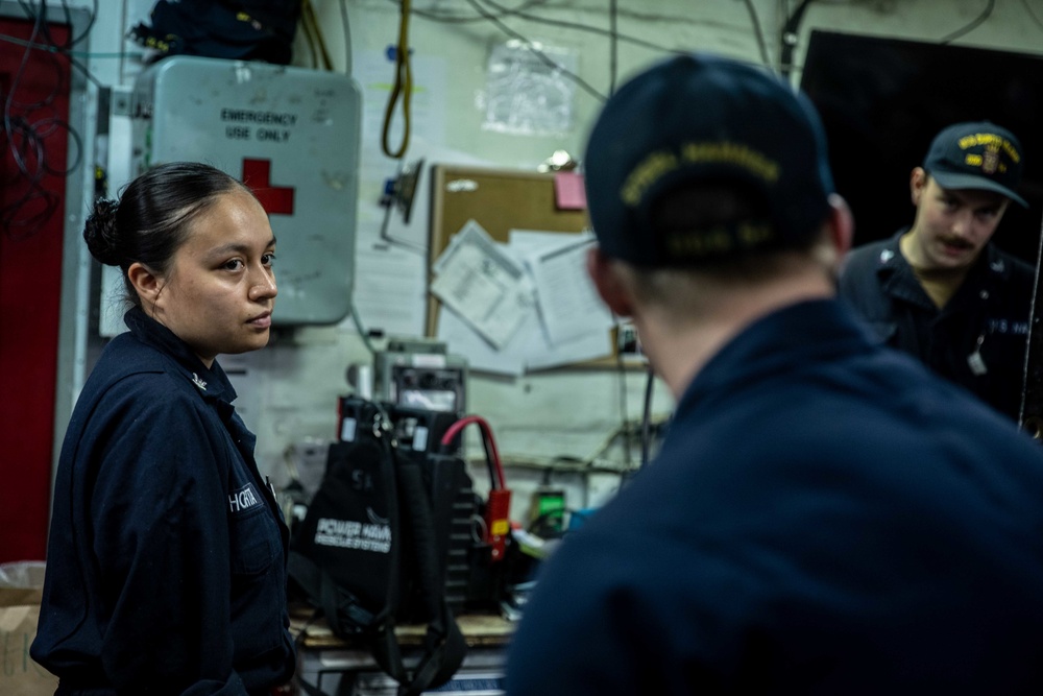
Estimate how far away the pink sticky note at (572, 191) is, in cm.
382.0
